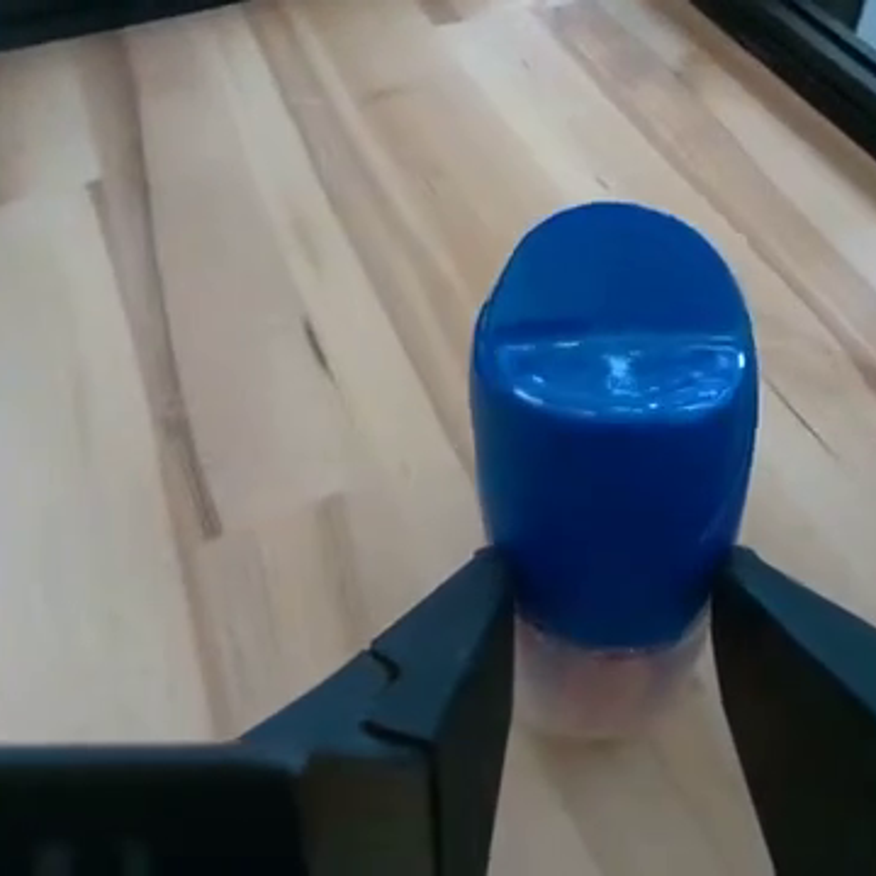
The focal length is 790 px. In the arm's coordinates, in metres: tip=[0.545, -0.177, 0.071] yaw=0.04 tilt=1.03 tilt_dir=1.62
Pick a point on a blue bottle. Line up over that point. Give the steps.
Blue bottle: at (614, 439)
Going straight down, the gripper lands at: (623, 577)
Gap right in the picture ≈ -0.002 m
Gap up in the picture ≈ 0.004 m
Picture right, in the arm's axes = (cos(yaw), sin(yaw)) = (cos(0.04), sin(0.04)) = (0.999, 0.040)
Picture up, in the arm's axes = (-sin(yaw), cos(yaw)) = (-0.040, 0.999)
Move = gap right × picture right + gap up × picture up = -0.002 × (0.999, 0.040) + 0.004 × (-0.040, 0.999) = (-0.002, 0.004) m
Goal = tip + move = (0.545, -0.177) + (-0.002, 0.004) = (0.543, -0.173) m
Length of the move = √((-0.002)² + 0.004²) = 0.004 m
Lined up before the move (within 0.02 m)? 0.004 < 0.02, so yes
